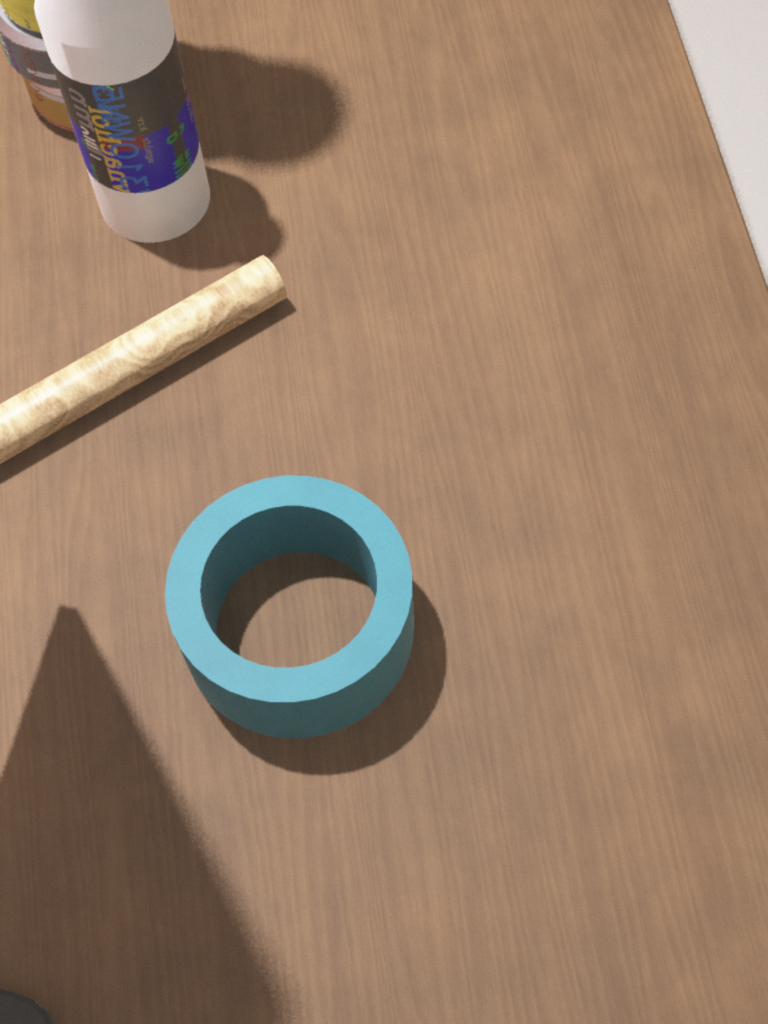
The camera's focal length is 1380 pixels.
**Please tell me the depth of the surface at <209, 644> as seen from the camera.**
58.0 cm

**What depth does the camera see the surface at <209, 850> at?**
58.8 cm

**What's the camera depth reading for the surface at <329, 553>?**
64.6 cm

**The surface at <38, 54> — depth?**
71.6 cm

**The surface at <43, 68> — depth?**
72.5 cm

**how far apart the surface at <209, 850> and the surface at <329, 553>**
14.6 cm

